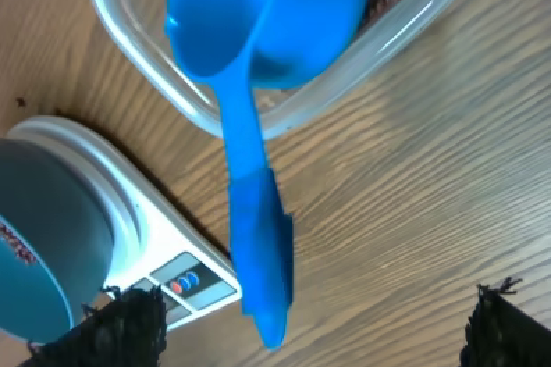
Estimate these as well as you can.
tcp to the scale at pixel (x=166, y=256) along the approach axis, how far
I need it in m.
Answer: 0.221m
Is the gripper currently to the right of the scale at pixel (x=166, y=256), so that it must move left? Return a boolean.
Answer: true
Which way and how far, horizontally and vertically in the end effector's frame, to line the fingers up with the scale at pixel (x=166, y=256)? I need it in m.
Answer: left: 0.127m; down: 0.158m
